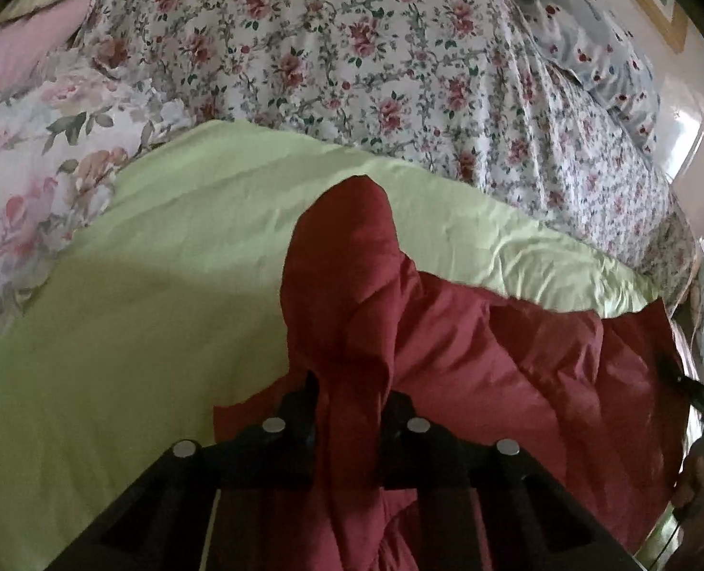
Q: is the camera less than 70 mm away from pixel [101, 359]
Yes or no?
A: No
Q: Estimate how far from the lens pixel [179, 283] is.
A: 228 mm
Q: distance from camera to pixel [183, 307]?
A: 217 mm
Q: i need the depth for pixel [338, 453]
A: 84 mm
Q: how far away is pixel [553, 95] from pixel [153, 77]
A: 621 mm
